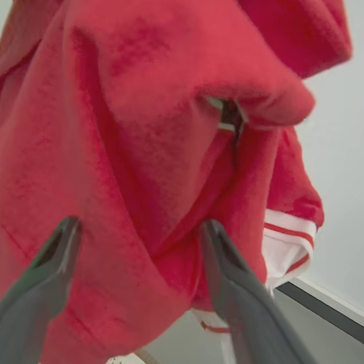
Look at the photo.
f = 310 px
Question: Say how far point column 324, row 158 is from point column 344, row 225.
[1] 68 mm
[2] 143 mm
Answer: [2] 143 mm

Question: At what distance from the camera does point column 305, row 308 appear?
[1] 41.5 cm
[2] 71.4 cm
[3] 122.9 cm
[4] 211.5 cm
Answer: [2] 71.4 cm

